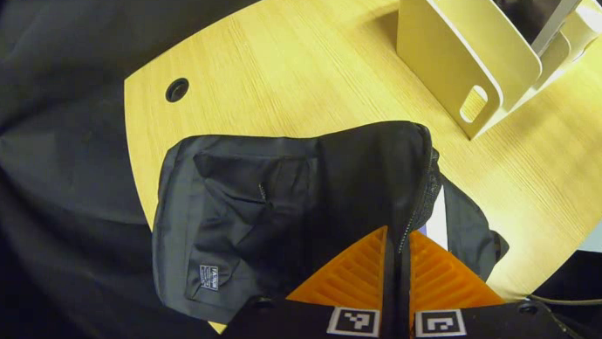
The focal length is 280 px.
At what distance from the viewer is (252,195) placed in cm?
33.4

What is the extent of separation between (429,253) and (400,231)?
24 mm

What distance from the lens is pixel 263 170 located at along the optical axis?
33.5cm

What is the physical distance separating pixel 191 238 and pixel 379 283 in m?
0.294

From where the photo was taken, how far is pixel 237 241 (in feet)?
1.081

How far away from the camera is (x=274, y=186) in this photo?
0.331m

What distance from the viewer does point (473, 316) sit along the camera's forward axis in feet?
0.203

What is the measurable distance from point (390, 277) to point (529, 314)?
57mm

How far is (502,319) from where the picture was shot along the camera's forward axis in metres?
0.057

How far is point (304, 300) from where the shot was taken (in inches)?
3.59

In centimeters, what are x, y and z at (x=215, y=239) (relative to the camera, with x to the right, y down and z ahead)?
(-11.2, 10.0, 33.1)

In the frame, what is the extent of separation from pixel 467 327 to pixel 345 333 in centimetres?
3.5

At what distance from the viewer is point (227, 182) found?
34.2 centimetres

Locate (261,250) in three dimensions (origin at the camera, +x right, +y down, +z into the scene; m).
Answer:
(-0.053, 0.109, 0.323)

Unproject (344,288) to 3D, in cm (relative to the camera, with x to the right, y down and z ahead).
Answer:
(1.2, 5.1, 9.7)

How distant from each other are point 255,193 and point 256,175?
25 mm

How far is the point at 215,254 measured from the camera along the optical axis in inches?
12.86

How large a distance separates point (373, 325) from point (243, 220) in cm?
28.0
